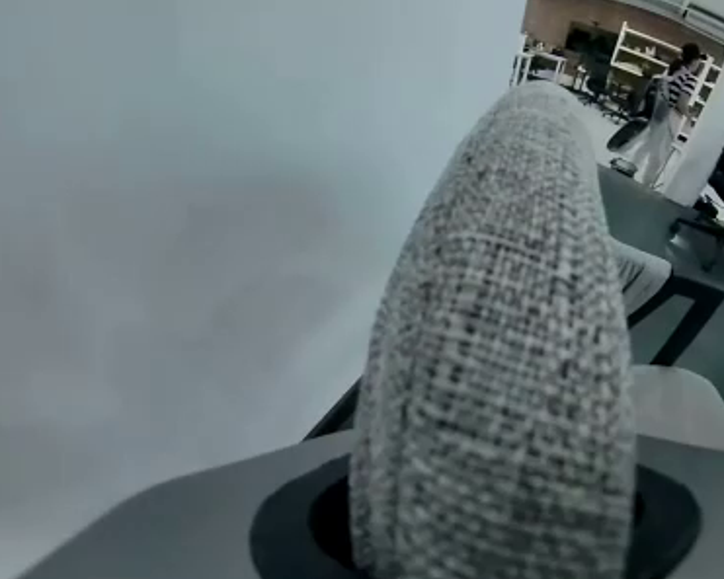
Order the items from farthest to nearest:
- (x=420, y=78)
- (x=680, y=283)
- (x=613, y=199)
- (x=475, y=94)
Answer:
1. (x=613, y=199)
2. (x=475, y=94)
3. (x=420, y=78)
4. (x=680, y=283)

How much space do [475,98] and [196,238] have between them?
536 millimetres

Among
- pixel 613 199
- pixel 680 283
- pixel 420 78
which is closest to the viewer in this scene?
pixel 680 283

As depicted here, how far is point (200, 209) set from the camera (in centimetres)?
27.8

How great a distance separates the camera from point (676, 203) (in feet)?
4.11

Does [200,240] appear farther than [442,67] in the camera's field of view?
No

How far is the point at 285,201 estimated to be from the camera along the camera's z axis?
34.6cm

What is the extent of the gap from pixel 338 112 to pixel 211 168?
0.15 m

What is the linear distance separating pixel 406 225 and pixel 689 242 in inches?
73.42

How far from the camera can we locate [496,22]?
0.38 m

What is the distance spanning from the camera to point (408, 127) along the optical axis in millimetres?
415

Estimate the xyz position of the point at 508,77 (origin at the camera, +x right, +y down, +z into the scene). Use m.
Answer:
(0.301, -0.496, 0.515)

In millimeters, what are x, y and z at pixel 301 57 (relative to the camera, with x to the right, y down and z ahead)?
(-75, -223, 252)

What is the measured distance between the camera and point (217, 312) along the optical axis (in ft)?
1.15

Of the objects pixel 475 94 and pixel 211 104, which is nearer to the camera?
pixel 211 104

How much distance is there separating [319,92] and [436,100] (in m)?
0.23

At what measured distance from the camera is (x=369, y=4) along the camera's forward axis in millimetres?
251

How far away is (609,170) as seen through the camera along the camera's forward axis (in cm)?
159.8

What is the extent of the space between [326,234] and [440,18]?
355mm

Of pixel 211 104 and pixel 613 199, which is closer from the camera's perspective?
pixel 211 104

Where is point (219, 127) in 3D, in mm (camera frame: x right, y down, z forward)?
(-135, -138, 247)

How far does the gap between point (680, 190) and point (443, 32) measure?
2.28 meters

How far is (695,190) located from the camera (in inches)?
42.78
